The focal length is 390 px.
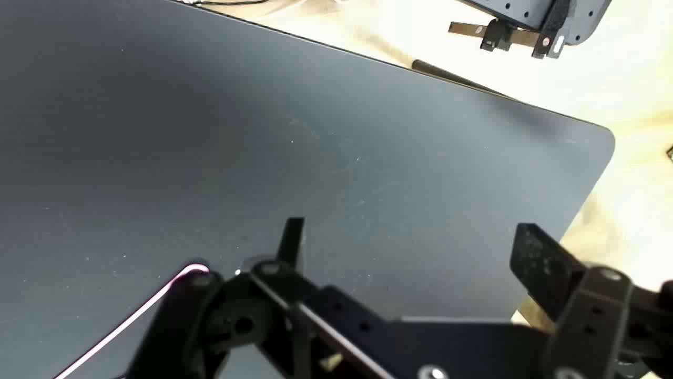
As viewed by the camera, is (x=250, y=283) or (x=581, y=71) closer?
(x=250, y=283)

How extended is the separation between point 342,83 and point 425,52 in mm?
893

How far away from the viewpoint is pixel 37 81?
0.422 meters

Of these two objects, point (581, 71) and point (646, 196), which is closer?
point (581, 71)

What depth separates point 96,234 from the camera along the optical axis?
0.517m

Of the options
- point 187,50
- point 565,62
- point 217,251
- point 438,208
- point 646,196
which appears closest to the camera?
point 187,50

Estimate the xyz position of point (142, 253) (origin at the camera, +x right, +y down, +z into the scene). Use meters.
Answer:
(-0.277, 0.087, 0.546)

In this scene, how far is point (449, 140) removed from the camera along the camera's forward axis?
579 millimetres

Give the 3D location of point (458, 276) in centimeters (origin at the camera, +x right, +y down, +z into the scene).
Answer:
(22.5, 15.8, 72.1)

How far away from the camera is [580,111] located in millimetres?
1547

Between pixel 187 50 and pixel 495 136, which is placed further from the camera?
pixel 495 136

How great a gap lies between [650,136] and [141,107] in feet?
6.627

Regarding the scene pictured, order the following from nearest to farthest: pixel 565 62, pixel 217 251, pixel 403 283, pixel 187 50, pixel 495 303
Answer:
pixel 187 50 → pixel 217 251 → pixel 403 283 → pixel 495 303 → pixel 565 62

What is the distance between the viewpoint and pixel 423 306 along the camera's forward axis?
0.736 m

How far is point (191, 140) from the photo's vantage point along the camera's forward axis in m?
0.490

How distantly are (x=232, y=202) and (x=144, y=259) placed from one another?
0.498ft

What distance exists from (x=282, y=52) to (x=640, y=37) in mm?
1616

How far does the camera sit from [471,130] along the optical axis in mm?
580

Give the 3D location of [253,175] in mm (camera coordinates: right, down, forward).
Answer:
(-117, -22, 531)

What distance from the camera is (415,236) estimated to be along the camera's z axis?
649 millimetres

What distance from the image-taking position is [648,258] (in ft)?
6.911

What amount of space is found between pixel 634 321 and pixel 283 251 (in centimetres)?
10.8

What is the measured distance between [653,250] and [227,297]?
2.640 metres
